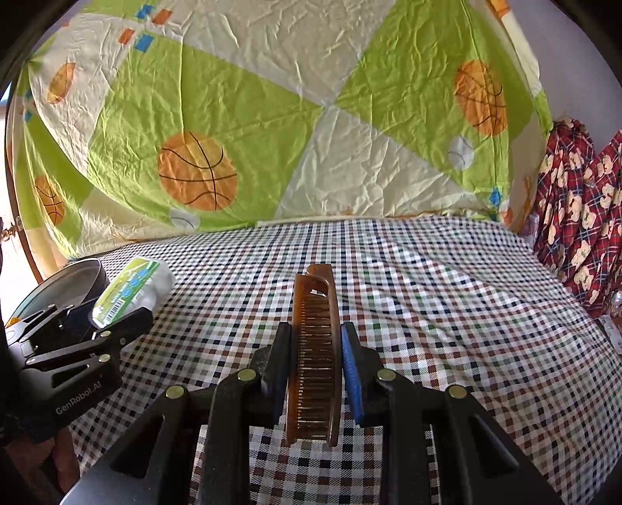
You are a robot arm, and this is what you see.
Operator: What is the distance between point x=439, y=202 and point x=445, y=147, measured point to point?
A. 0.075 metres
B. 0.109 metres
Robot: B.
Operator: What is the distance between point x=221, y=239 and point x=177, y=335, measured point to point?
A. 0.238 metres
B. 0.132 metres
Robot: A.
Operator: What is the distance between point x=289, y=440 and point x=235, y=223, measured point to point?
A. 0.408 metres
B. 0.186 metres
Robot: A.
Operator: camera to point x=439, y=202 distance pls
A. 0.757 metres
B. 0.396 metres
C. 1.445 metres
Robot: B.
